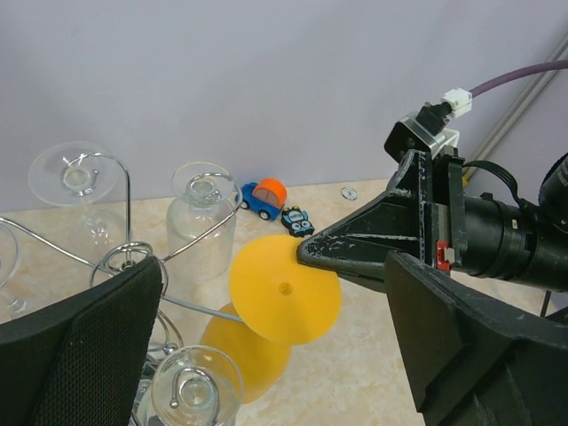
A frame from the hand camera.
**point <464, 345> or point <81, 101> nearer to camera**
point <464, 345>

**Between point <362, 272> and point <478, 375>, which is at greater depth?**
point <362, 272>

**Compute the depth of point <169, 377> in camera coordinates. (Unit: mm) Leave out the unit.**
236

**How far off is point <348, 290> from whoever took this picture in mm? Leave out the unit.**
723

**how far point <507, 35> from point <169, 377>
(Unit: mm) Leave out the unit.**
851

